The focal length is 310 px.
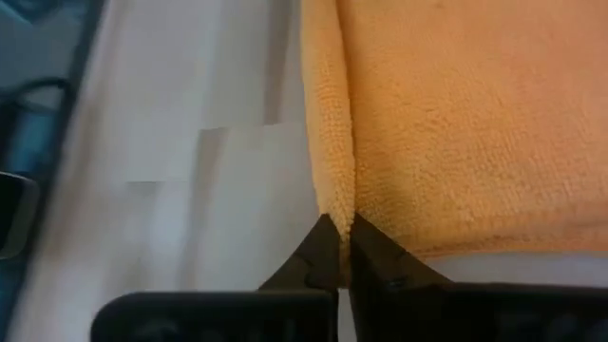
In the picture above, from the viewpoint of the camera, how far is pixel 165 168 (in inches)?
6.07

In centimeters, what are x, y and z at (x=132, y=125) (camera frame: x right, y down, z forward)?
(-9.6, -2.6, 17.1)

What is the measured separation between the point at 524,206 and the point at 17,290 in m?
0.243

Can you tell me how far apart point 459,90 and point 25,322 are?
0.237 metres

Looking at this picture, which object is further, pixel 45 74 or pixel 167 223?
pixel 45 74

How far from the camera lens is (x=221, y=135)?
148 mm

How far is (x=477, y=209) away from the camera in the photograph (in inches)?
4.13

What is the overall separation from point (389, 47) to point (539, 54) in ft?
0.190

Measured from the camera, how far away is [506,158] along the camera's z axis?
0.359 feet

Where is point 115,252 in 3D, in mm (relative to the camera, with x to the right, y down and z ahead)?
(-93, 39, 151)

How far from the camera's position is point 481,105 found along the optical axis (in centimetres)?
11.8

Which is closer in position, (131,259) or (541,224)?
(541,224)

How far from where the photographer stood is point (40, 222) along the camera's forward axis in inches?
6.55

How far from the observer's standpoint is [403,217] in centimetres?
11.1

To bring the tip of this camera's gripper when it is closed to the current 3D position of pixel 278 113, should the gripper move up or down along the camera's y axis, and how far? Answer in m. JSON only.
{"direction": "up", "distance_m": 0.045}

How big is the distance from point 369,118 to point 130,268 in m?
0.130

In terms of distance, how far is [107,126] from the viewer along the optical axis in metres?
0.178

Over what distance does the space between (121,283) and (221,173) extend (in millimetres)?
72

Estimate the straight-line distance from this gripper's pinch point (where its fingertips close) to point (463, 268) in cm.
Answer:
4.9

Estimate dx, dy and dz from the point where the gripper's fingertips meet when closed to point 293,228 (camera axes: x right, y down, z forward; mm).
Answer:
(-15, 4, 14)

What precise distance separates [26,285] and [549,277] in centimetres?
24.3

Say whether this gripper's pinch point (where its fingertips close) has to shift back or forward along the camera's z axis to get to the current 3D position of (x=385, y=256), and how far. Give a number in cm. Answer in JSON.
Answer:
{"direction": "back", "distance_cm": 3.7}

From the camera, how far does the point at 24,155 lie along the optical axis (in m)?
0.164

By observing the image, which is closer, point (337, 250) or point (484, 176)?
point (337, 250)

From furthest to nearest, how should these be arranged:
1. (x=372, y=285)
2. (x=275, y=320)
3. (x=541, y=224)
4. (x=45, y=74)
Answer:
(x=45, y=74) > (x=541, y=224) > (x=372, y=285) > (x=275, y=320)

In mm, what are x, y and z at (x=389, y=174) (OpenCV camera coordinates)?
(32, 1, 117)

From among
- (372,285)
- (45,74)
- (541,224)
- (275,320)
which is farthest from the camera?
(45,74)
